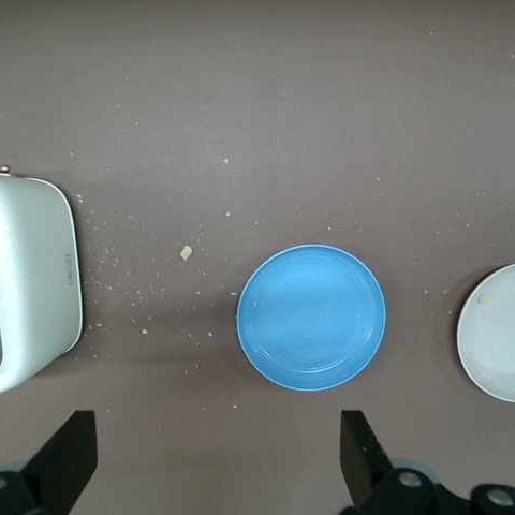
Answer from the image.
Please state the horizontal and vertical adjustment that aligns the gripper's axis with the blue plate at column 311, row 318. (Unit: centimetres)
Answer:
Right: 9.9 cm, down: 4.9 cm
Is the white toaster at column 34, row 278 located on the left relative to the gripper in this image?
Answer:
Yes
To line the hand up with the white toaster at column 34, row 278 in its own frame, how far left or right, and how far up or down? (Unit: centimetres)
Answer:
Left: 20.5 cm, up: 2.3 cm
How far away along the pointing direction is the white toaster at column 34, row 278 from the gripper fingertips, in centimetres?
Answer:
25.9 cm
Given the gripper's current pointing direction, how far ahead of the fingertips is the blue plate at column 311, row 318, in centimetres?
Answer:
40.0 cm
